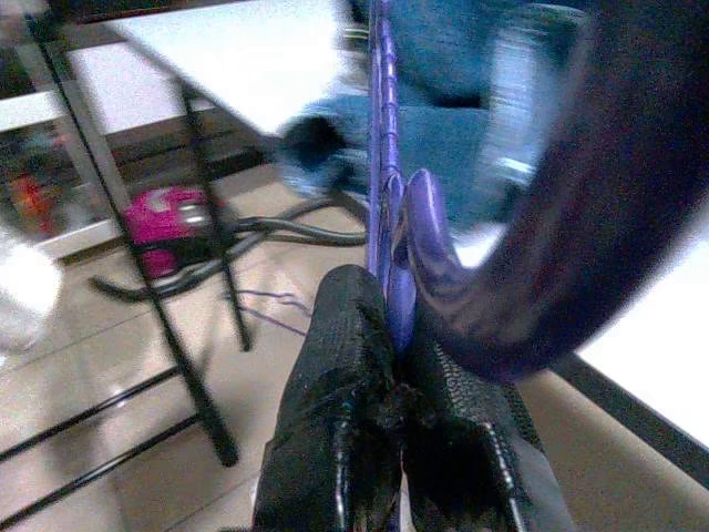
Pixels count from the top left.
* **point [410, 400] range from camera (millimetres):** 64
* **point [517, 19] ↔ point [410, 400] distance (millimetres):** 213
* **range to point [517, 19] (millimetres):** 213
